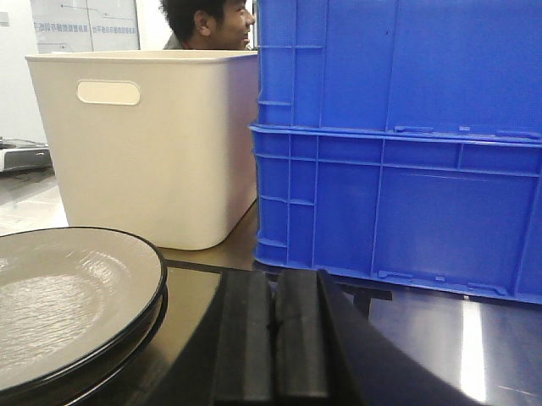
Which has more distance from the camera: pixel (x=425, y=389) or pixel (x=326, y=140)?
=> pixel (x=326, y=140)
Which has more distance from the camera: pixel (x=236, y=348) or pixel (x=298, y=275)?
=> pixel (x=298, y=275)
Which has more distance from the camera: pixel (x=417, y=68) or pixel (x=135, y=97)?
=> pixel (x=135, y=97)
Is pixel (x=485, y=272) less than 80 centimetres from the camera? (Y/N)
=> Y
